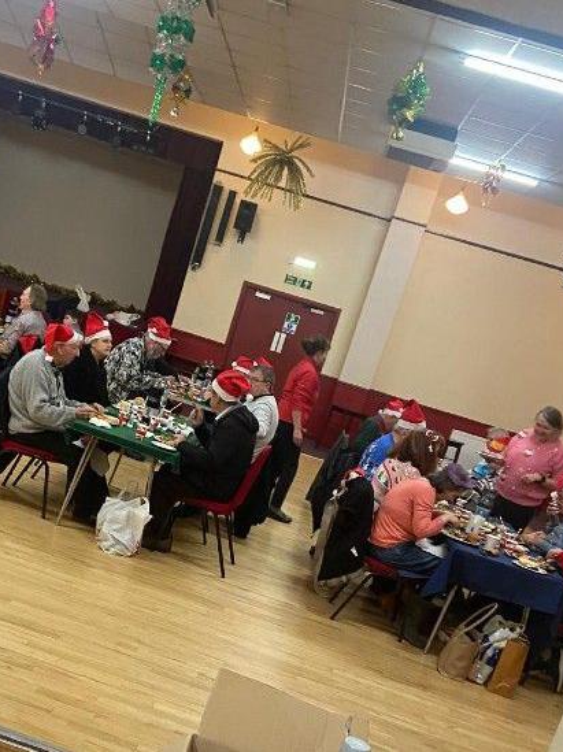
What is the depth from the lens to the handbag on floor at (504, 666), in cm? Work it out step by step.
Edges: (522, 636), (496, 694)
True size parallel to the image plane ≈ 35.7 cm
Apparent size = √((522 - 496)² + (694 - 636)²) = 64 px
Focal length ≈ 820 px
Distance = focal length · true size / apparent size = 820 · 35.7 / 64 = 457.4 cm
